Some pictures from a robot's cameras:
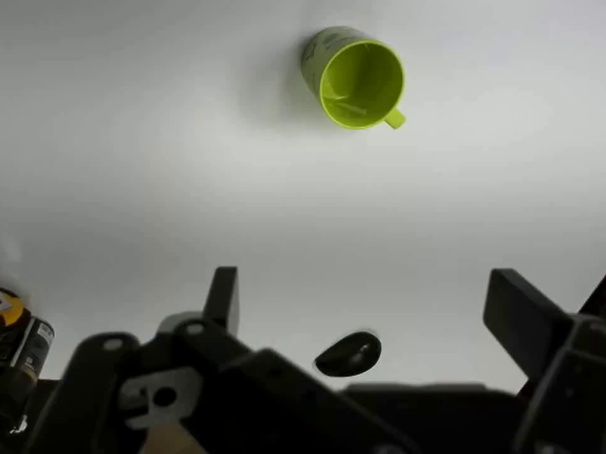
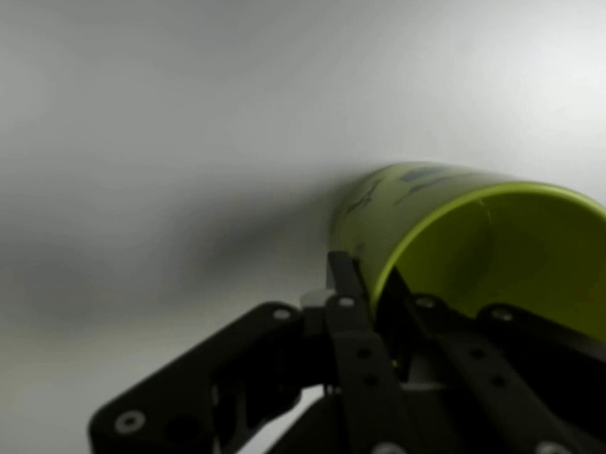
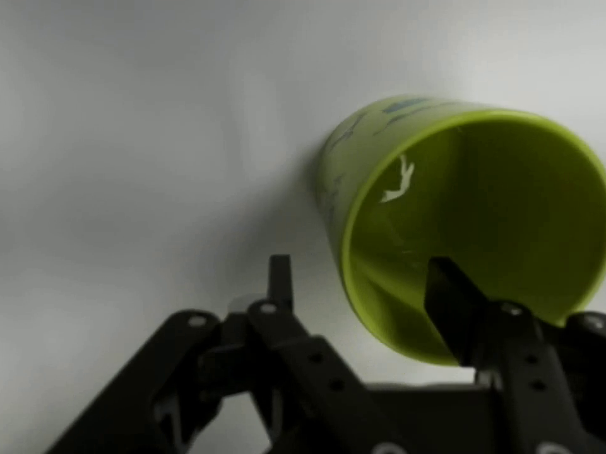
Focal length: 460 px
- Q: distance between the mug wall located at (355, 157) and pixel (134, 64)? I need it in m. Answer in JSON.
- {"value_m": 0.117}
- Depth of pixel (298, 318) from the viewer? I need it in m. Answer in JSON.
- {"value_m": 0.263}
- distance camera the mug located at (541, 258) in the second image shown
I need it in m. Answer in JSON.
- {"value_m": 0.190}
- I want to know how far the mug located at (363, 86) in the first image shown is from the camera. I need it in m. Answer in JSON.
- {"value_m": 0.535}
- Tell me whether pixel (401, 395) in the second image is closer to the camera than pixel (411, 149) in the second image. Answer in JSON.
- {"value": true}
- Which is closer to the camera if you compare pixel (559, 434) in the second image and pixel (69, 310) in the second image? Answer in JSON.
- {"value": "pixel (559, 434) in the second image"}
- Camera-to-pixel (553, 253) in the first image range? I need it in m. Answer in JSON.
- {"value_m": 0.759}
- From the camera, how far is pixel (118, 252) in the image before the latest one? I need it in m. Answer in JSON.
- {"value_m": 0.227}
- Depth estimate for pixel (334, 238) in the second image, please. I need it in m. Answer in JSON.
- {"value_m": 0.217}
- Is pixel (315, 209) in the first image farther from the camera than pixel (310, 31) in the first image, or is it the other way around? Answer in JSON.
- {"value": "pixel (315, 209) in the first image"}
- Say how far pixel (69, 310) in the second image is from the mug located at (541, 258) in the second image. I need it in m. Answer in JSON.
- {"value_m": 0.221}
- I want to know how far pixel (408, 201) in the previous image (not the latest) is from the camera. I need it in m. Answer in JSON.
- {"value_m": 0.155}
